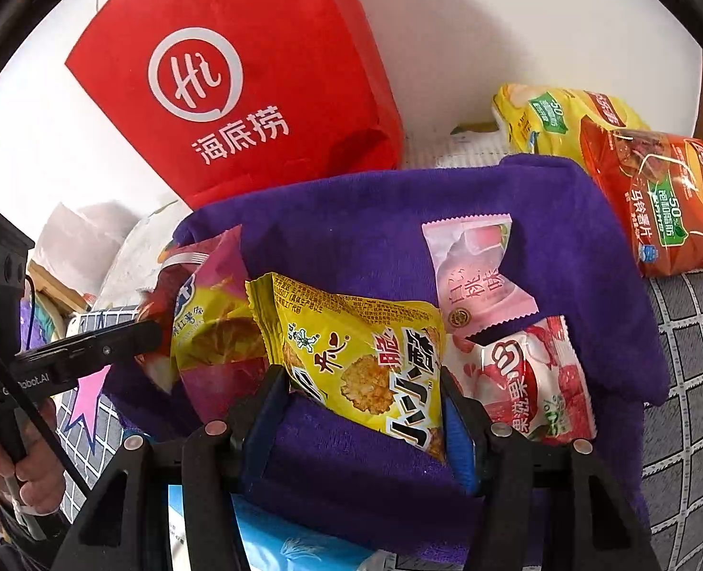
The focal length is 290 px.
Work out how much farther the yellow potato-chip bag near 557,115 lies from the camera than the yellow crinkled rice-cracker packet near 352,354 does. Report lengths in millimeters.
~63 mm
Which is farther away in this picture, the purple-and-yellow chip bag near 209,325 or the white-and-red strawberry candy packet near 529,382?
The purple-and-yellow chip bag
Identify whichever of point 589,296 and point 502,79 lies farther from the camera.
Point 502,79
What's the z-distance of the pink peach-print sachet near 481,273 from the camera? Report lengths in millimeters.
~140 mm
